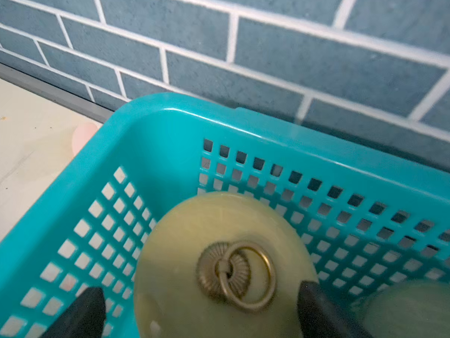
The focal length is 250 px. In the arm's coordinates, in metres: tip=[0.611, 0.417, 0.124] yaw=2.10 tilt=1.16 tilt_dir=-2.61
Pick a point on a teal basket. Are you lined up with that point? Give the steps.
Teal basket: pixel (388, 220)
Going straight down, the gripper lands at: (194, 293)
Error right in the image ≈ 0.104 m
Error up in the image ≈ 0.037 m
Image right, in the arm's axes = (cos(yaw), sin(yaw)) = (cos(2.10), sin(2.10)) = (-0.505, 0.863)
Image up, in the arm's axes = (-sin(yaw), cos(yaw)) = (-0.863, -0.505)
Move = error right × image right + error up × image up = 0.104 × (-0.505, 0.863) + 0.037 × (-0.863, -0.505) = (-0.084, 0.071) m
New position = tip + move = (0.611, 0.417) + (-0.084, 0.071) = (0.527, 0.488) m
Length of the move = √((-0.084)² + 0.071²) = 0.110 m
Lined up (within 0.02 m)? 0.110 ≥ 0.02, so no
